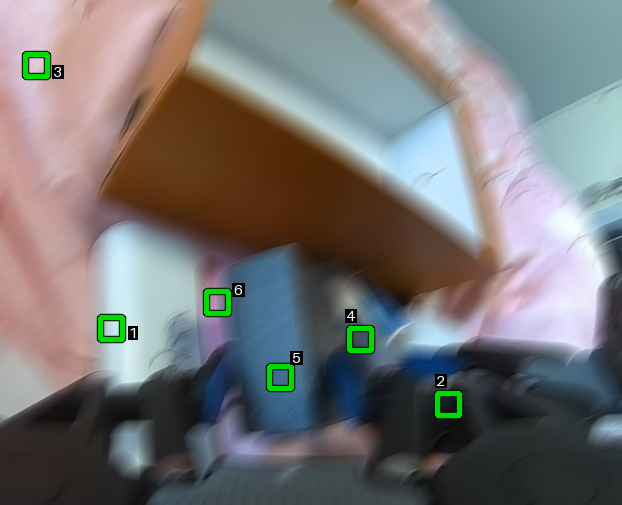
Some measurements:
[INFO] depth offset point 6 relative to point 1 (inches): 2.7
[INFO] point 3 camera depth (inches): 6.6
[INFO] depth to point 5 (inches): 5.1
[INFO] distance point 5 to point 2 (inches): 2.4
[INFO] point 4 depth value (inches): 9.1
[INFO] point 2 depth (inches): 3.5
